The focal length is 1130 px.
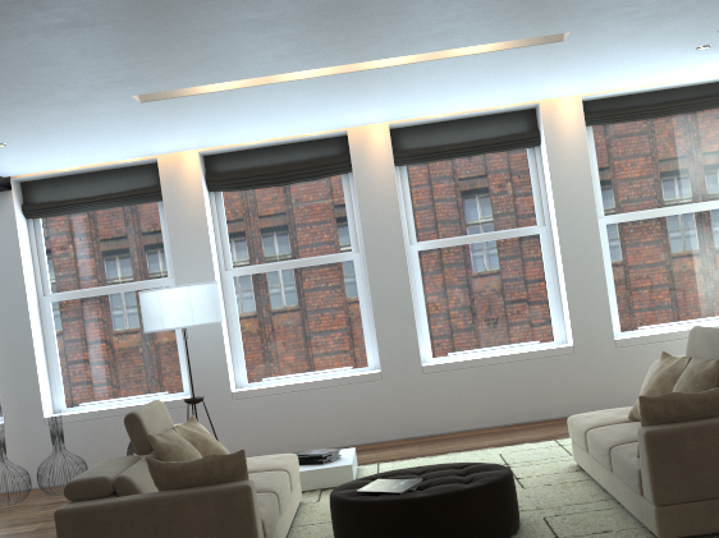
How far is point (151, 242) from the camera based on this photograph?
11.3m

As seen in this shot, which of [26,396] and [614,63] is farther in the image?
[26,396]

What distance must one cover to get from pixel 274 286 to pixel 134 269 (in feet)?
4.61

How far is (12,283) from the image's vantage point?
429 inches

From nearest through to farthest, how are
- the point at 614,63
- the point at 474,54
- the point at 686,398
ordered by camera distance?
the point at 686,398 < the point at 474,54 < the point at 614,63

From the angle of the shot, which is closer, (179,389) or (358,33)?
(358,33)

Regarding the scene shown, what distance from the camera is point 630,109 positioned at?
11028 mm

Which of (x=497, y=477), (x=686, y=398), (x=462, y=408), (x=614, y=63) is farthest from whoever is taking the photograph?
(x=462, y=408)

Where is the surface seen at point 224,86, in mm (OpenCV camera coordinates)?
(-951, -1287, 8022)

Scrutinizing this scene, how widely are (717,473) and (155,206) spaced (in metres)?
7.04

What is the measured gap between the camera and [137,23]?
5904 millimetres

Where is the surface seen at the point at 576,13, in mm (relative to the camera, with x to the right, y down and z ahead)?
(1353, -1595, 7141)

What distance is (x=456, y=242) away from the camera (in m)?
11.1

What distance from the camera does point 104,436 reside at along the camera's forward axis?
10859 mm

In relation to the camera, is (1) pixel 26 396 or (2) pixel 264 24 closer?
(2) pixel 264 24

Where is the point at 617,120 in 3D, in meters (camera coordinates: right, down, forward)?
(2.50, -1.44, 11.06)

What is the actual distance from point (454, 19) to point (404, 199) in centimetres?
443

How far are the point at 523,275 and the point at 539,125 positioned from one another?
4.78 ft

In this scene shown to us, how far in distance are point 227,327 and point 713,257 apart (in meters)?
4.80

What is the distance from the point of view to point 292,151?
11148mm

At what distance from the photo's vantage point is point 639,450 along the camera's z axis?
590 cm

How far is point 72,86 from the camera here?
7177mm

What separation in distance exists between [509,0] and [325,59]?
4.64 feet
